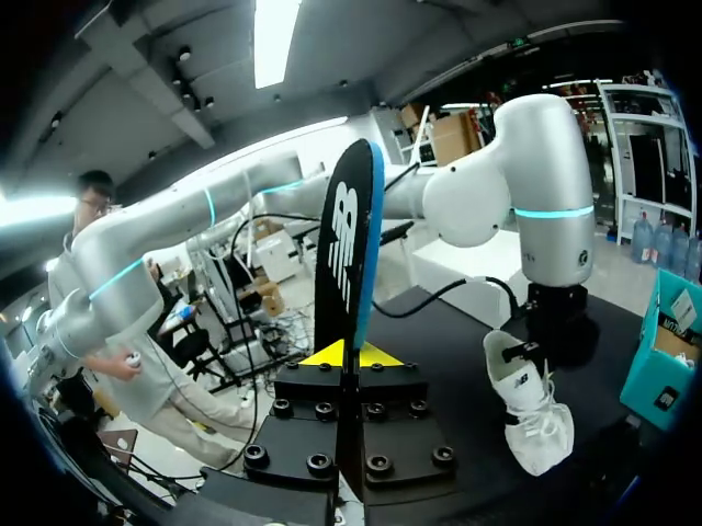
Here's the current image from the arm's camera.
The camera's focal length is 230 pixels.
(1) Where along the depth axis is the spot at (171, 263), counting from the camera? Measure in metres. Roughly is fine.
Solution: I'd say 4.2m.
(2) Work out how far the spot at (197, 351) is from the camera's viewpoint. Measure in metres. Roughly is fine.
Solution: 1.7m, roughly.
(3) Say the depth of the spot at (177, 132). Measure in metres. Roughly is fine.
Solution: It's roughly 3.0m from the lens.
